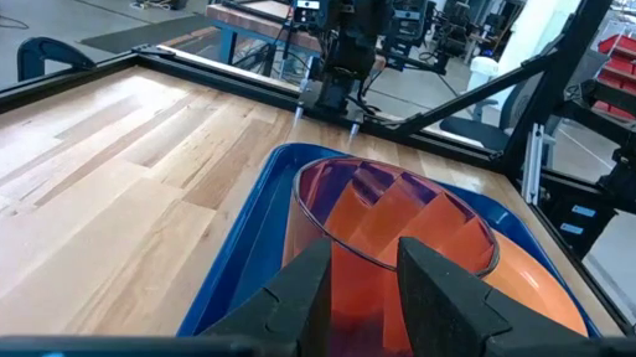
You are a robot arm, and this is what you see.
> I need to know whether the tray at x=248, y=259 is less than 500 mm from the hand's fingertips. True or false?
True
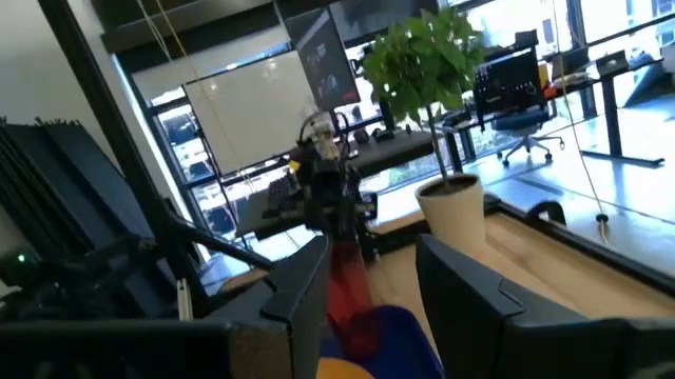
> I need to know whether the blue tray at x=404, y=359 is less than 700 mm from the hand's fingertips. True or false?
True
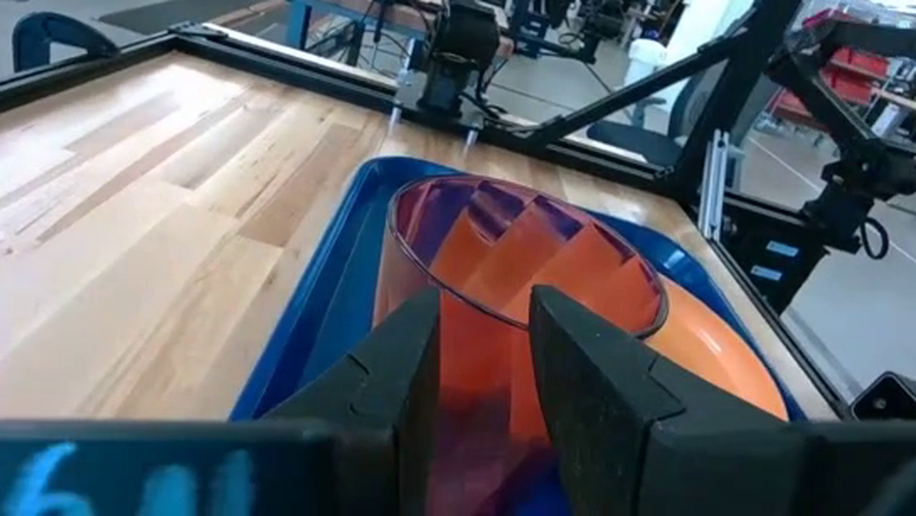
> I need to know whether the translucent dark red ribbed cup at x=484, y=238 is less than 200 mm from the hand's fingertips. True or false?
True
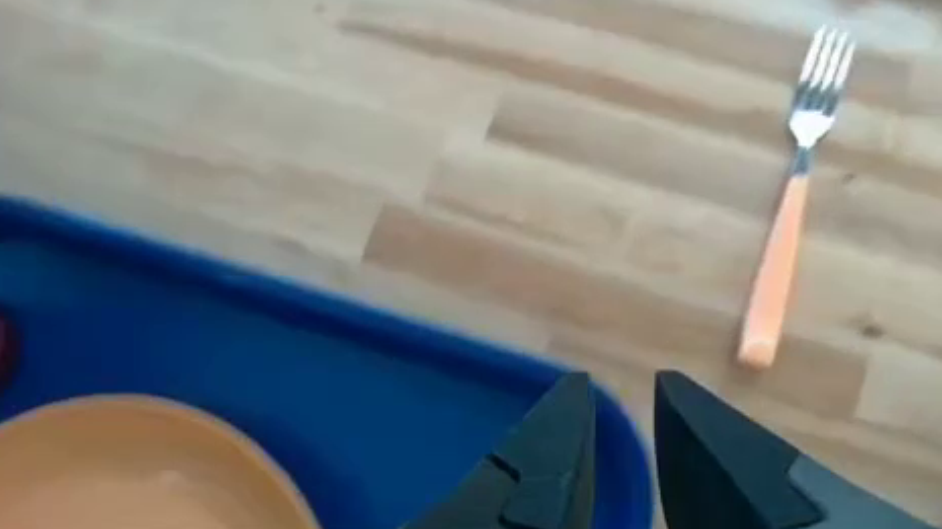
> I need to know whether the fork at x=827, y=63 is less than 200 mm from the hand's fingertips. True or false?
False
